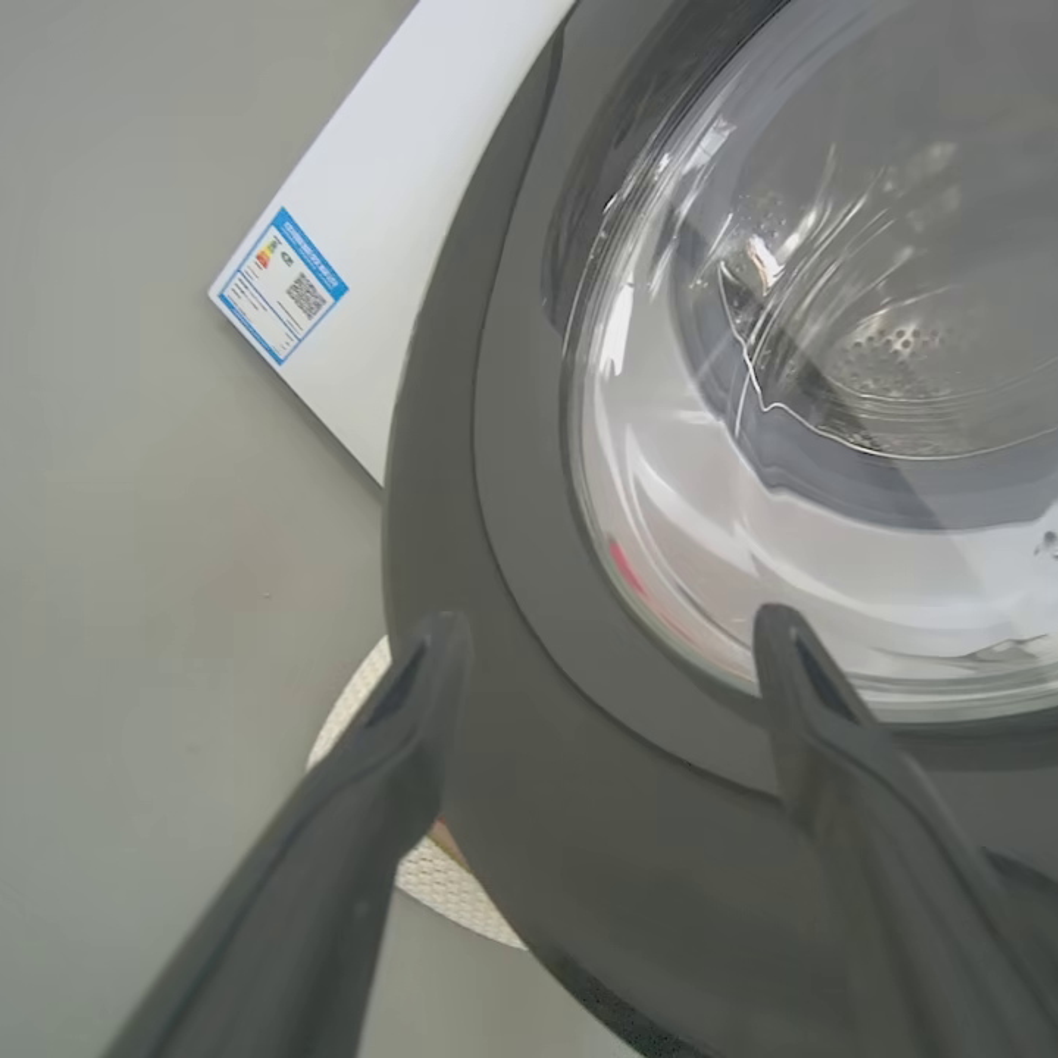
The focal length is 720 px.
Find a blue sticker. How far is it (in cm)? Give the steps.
Pixel: (287, 288)
Edge pixels: (247, 255), (319, 322)
Apparent span = √((319 − 247)² + (322 − 255)²) = 98 px
Physical span ≈ 7.4 cm
Distance = focal length × physical span / apparent span = 720 × 7.4 / 98 = 54.4 cm
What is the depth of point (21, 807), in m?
0.40
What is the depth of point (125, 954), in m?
0.41
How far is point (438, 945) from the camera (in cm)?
56.3
